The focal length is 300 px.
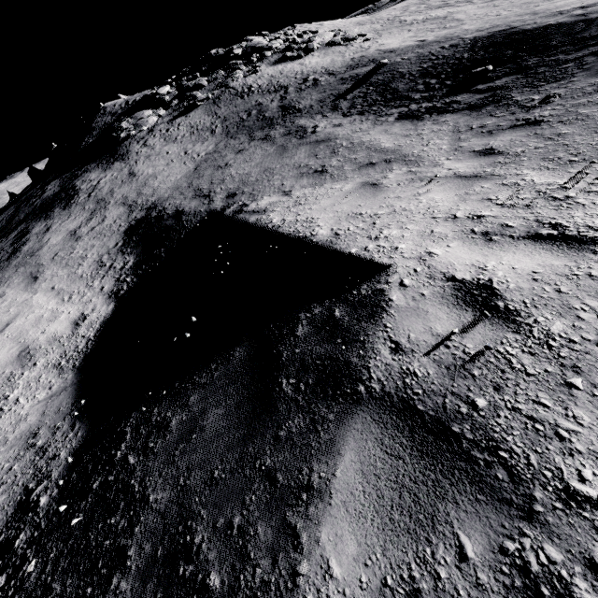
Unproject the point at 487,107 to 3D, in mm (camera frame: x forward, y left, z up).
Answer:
(6680, -4206, 4269)

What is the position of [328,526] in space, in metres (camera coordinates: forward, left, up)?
(1.58, -0.16, -1.20)

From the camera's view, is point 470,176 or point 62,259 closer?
point 470,176

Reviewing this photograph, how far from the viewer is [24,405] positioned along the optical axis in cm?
535

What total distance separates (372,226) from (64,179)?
2199 centimetres

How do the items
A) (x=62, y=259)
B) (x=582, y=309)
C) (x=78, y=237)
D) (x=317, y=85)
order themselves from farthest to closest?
(x=317, y=85), (x=78, y=237), (x=62, y=259), (x=582, y=309)

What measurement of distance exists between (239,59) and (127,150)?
38.0ft

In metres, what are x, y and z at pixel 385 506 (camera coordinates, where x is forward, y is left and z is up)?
(1.55, -0.45, -1.08)

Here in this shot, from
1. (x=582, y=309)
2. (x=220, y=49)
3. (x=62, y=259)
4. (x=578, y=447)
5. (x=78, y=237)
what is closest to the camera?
(x=578, y=447)

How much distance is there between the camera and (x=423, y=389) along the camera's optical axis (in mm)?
1922

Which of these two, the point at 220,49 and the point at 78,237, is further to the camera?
the point at 220,49

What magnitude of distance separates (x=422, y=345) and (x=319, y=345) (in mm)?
893

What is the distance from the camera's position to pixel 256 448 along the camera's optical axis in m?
2.23

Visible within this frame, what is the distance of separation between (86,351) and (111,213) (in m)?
7.41

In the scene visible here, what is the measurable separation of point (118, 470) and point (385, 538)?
2799 millimetres

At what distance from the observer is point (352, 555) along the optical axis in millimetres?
1461

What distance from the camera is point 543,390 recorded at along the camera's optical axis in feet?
5.53

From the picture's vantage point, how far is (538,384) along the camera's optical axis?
1.71 meters

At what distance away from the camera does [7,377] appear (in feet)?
19.6

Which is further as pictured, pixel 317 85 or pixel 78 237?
pixel 317 85

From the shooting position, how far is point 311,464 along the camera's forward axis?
1889 millimetres

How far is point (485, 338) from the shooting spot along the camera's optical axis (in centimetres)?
203

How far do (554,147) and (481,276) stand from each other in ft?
11.5
